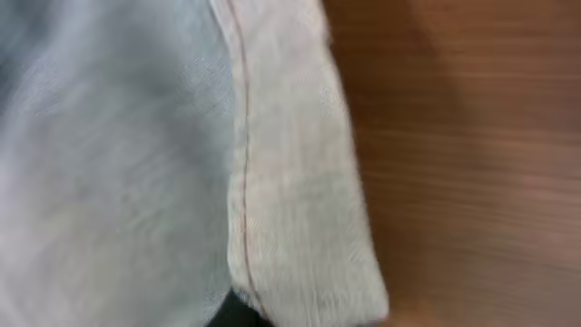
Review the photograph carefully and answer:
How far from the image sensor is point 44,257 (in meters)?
0.140

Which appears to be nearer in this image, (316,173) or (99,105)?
(316,173)

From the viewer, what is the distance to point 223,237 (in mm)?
111

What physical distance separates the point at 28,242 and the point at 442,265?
0.602ft

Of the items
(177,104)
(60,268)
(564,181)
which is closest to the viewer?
(564,181)

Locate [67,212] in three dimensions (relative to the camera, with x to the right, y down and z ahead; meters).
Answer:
(-0.102, 0.023, 0.136)

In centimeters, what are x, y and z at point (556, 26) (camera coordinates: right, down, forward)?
(7.6, -3.8, 8.2)

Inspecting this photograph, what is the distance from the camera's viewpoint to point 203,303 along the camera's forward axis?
11.5cm

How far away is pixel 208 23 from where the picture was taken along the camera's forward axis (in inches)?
4.28

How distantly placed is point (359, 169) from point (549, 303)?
65 mm

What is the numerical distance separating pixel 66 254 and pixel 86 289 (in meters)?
0.019

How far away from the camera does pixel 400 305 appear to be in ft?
0.313

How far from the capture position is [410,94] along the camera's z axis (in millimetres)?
94

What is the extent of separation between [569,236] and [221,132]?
0.112 meters

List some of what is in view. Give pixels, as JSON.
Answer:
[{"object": "pale turned-up cuff", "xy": [290, 183]}]

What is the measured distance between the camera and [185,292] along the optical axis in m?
0.117

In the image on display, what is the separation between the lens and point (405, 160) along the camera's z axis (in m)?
0.094

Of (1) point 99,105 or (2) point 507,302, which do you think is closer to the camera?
(2) point 507,302
